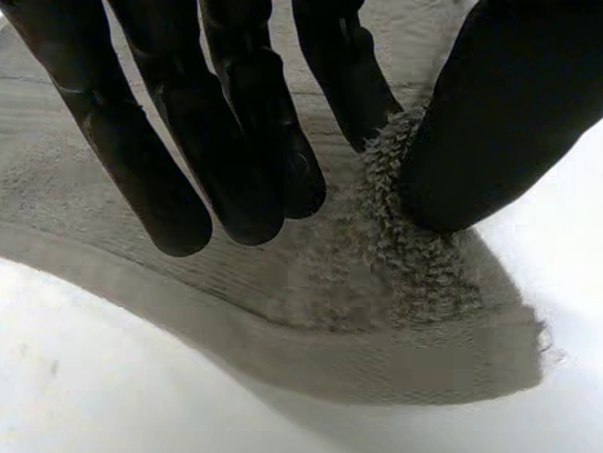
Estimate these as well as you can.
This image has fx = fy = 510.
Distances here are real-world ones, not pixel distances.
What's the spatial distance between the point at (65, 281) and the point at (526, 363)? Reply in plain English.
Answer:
My estimate is 20.5 centimetres.
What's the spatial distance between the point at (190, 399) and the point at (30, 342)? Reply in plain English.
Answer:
My estimate is 9.4 centimetres.
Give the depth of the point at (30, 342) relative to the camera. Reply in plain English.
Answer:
Depth: 23.8 centimetres.
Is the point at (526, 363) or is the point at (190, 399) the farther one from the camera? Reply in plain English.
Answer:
I'd go with the point at (190, 399).
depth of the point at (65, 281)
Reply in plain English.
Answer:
That's 24.3 centimetres.
